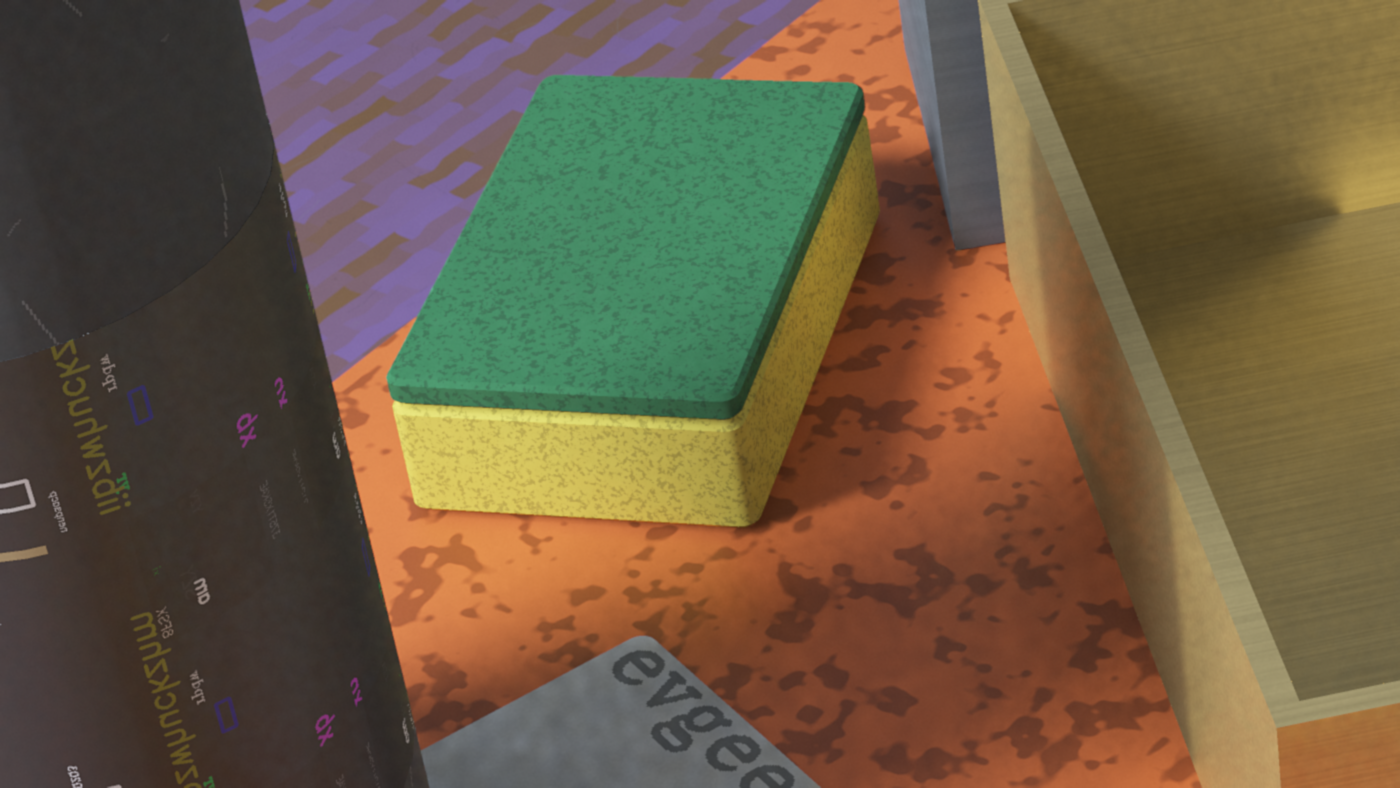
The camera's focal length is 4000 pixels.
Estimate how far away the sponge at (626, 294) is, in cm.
80.4
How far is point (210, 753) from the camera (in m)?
0.61
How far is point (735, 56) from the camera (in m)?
2.21
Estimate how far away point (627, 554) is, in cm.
75.3
